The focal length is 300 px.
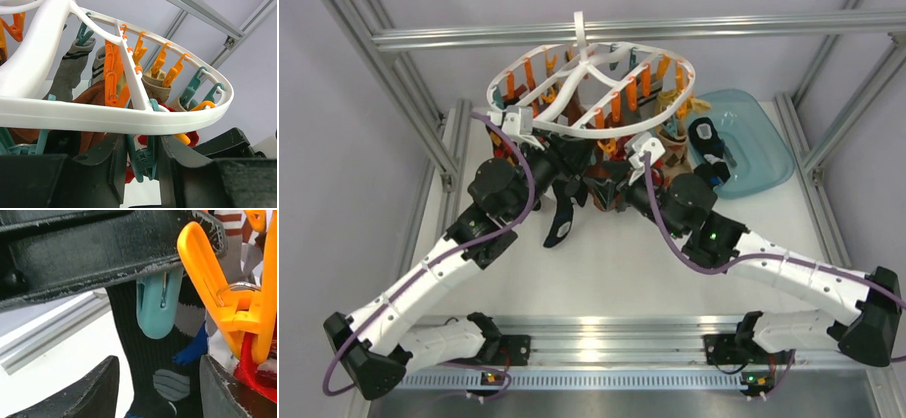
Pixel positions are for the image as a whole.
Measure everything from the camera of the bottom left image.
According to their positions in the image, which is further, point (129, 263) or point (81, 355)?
point (81, 355)

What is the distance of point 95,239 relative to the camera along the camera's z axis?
10.5 centimetres

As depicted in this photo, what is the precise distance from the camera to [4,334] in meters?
0.713

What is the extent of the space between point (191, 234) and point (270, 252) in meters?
0.027

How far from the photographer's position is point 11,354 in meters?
0.599

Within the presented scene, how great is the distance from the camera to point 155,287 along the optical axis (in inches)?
4.49

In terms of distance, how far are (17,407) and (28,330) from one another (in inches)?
7.60

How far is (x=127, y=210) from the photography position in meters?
0.104

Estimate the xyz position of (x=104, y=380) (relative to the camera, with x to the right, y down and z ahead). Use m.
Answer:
(-0.012, 0.025, 0.113)

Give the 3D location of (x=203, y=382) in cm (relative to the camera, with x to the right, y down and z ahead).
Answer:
(3.1, 3.3, 13.6)

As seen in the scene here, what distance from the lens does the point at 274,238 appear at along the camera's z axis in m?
0.086

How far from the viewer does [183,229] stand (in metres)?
0.102

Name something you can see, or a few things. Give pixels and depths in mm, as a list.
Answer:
- teal clip [159, 304]: 118 mm

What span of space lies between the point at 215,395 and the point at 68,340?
22.56 inches

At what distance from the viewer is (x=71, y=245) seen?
10.5 centimetres

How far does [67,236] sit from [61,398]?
0.177 ft

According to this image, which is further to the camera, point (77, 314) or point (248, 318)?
point (77, 314)
